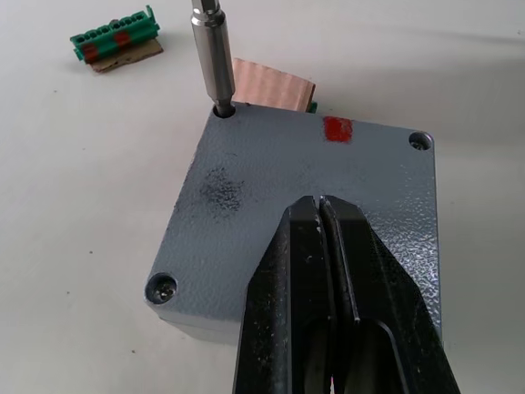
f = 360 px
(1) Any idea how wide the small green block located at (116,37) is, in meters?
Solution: ~0.015 m.
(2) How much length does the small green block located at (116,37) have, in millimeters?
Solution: ~49 mm.
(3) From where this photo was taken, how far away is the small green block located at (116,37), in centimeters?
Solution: ~20.4 cm.
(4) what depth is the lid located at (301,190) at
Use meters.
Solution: ~0.106 m.
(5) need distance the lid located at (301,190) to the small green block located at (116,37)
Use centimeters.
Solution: ~16.5 cm.
